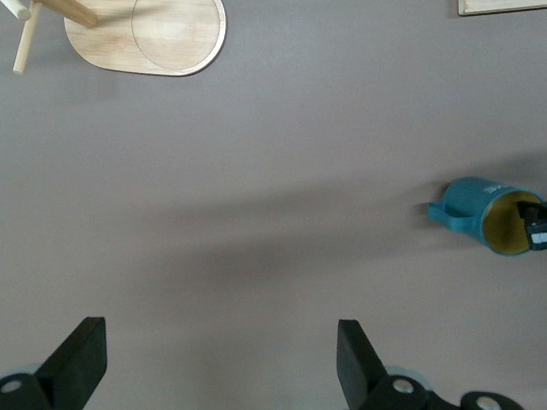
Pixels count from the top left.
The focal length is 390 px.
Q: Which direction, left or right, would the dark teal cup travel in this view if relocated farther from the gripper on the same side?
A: right
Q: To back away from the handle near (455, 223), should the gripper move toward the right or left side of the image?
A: left
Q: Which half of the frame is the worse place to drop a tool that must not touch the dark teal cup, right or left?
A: right
